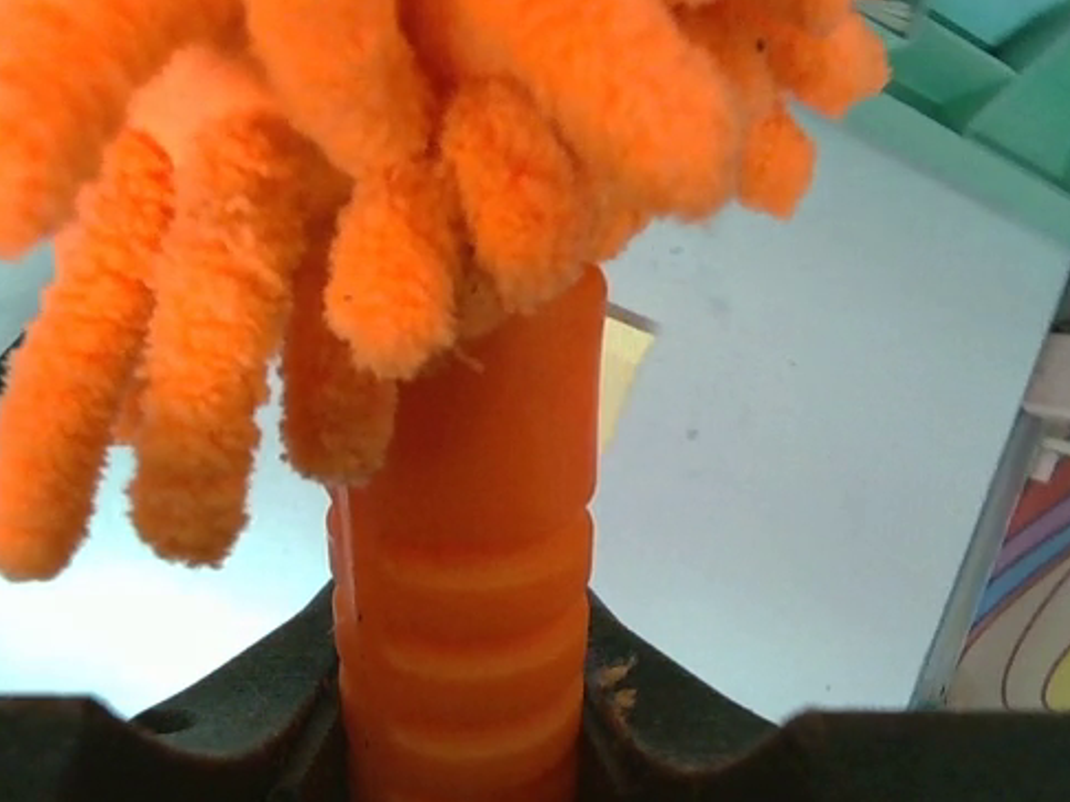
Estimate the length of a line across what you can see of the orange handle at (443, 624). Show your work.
Physical size ≈ 2.5 cm
Edges: (336, 619), (587, 632)
Size in pixels = √((587 - 336)² + (632 - 619)²) = 251 px
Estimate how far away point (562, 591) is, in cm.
8.2
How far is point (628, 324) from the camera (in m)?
0.457
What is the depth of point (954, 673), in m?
0.603
